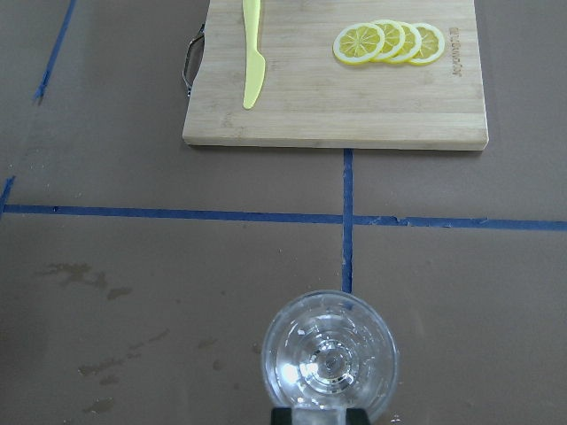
Looking through the camera, the surface at <196, 400> is about 14.8 in away.
From where the picture was taken, the surface at <243, 241> is about 16.8 in away.
Along the camera's viewing axis, the surface at <316, 235> is 16.6 in out.
